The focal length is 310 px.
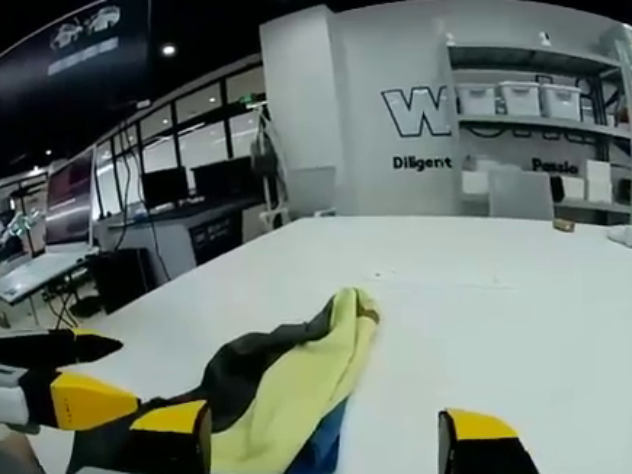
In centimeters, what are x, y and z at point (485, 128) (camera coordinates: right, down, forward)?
(143.2, -95.9, 222.0)

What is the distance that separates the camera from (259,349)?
1.020ft

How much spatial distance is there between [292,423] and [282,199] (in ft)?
8.589

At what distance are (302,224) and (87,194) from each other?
2.570 ft

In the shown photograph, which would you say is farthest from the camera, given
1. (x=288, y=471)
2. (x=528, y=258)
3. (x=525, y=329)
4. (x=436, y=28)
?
(x=436, y=28)

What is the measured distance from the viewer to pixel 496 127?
218.0 cm

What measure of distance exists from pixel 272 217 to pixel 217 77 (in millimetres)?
2478

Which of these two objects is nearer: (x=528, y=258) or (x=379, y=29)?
(x=528, y=258)

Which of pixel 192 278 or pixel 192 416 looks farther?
pixel 192 278

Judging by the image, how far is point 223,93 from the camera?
12.099ft

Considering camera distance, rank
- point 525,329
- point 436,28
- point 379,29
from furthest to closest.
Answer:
point 379,29 → point 436,28 → point 525,329

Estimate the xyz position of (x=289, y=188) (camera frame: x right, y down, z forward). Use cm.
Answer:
(-22.2, -42.0, 261.9)

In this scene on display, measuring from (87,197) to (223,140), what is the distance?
3.595 meters

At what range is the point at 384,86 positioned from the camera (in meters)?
2.492

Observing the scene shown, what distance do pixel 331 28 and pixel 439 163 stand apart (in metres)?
1.581

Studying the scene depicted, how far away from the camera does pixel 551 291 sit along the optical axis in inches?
16.08

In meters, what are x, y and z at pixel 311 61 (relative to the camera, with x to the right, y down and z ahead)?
(-0.035, -1.575, 2.432)

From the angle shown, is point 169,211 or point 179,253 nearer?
point 179,253

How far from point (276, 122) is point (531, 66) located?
2324 mm

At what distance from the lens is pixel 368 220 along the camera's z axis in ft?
3.612

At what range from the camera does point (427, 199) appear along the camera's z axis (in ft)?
8.512

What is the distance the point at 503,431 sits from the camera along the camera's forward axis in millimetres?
70

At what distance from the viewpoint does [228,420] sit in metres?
0.247
